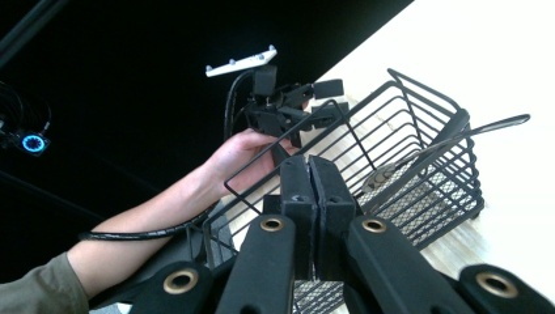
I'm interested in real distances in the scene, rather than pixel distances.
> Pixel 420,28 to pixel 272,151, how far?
30.4 centimetres
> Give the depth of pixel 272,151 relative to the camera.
37.7 centimetres
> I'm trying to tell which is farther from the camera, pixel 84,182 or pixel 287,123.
pixel 84,182
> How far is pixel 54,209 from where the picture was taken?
103.7 centimetres
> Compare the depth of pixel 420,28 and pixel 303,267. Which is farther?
pixel 420,28
